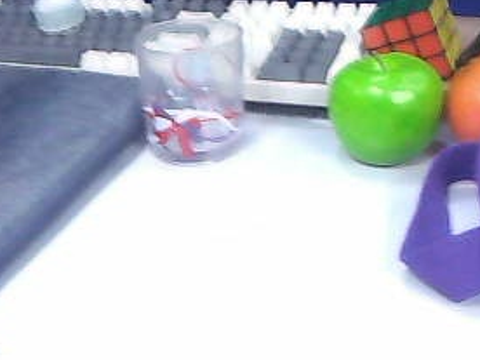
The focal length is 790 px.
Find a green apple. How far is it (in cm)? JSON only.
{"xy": [386, 96], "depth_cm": 53.0}
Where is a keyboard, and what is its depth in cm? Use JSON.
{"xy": [298, 44], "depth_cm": 66.1}
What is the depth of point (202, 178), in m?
0.561
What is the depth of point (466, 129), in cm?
52.3
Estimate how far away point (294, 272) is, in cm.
45.5
